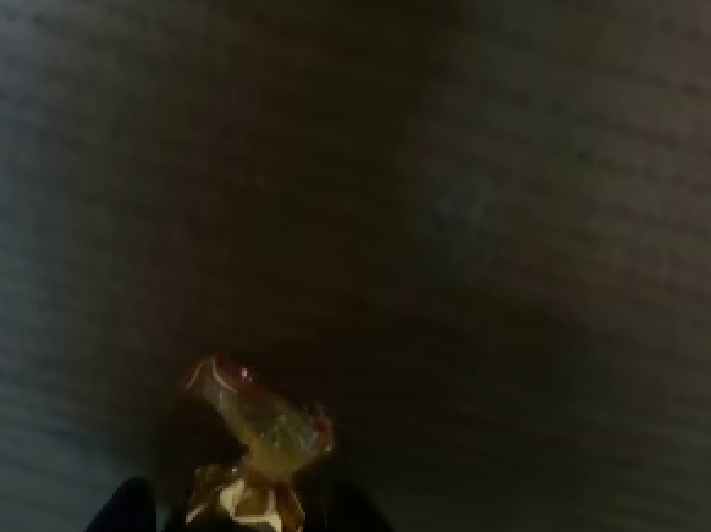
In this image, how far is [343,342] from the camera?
0.330 ft

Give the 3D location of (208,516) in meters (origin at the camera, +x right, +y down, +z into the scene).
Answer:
(-0.017, 0.029, 0.091)

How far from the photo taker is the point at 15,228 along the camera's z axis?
0.294 ft

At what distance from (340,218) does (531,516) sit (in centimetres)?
5.1

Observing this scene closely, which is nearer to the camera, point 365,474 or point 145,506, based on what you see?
point 145,506

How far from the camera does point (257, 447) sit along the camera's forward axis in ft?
0.303

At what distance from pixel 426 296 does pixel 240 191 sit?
0.086 ft

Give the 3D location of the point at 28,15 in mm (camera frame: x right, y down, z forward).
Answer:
(-35, -27, 82)

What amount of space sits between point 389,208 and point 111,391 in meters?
0.042

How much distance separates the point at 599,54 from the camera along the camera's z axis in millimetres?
92

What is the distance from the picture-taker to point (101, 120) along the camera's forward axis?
0.285 ft

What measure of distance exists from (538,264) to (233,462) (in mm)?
44

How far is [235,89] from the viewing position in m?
0.088

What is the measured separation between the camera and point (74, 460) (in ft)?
0.333

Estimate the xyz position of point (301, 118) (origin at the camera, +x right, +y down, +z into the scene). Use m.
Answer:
(-0.006, -0.017, 0.090)

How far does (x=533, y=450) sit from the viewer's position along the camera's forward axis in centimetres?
11.0

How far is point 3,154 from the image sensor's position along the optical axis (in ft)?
0.284

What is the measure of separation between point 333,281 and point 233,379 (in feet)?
0.056

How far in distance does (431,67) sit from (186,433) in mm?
54
